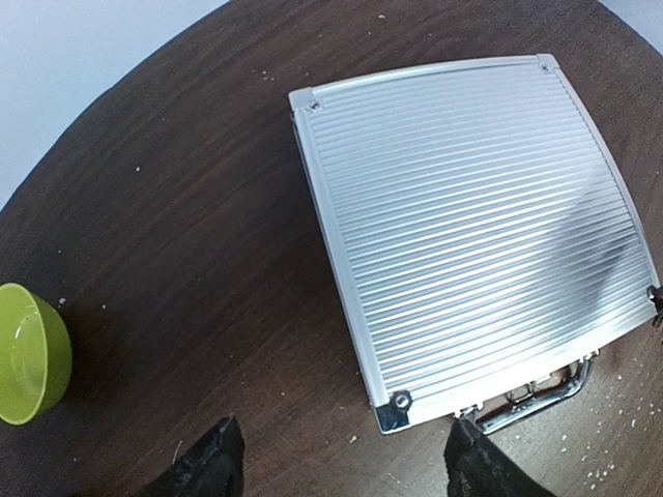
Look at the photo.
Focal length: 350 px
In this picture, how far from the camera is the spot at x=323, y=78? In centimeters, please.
Roughly 27.9 centimeters from the viewpoint.

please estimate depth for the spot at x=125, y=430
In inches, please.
The camera is 8.5 inches from the spot at x=125, y=430.

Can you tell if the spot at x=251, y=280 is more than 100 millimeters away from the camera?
yes

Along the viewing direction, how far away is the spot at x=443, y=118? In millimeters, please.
About 193 millimeters from the camera.

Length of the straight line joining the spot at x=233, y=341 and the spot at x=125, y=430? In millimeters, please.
They're about 122 millimeters apart.

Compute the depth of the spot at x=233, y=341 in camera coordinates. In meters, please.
Roughly 0.230 meters.

